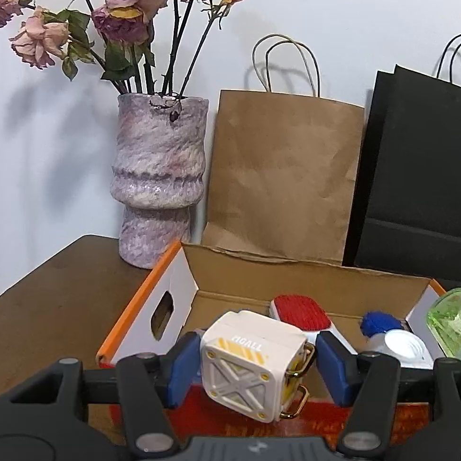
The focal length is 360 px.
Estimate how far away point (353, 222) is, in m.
0.498
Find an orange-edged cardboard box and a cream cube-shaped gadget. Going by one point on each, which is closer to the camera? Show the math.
Orange-edged cardboard box: pixel (194, 283), depth: about 43.3 cm
Cream cube-shaped gadget: pixel (254, 358), depth: about 13.8 cm
Comparison: 13.8 < 43.3
Answer: cream cube-shaped gadget
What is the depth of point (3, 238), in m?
0.636
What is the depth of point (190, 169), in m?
0.452
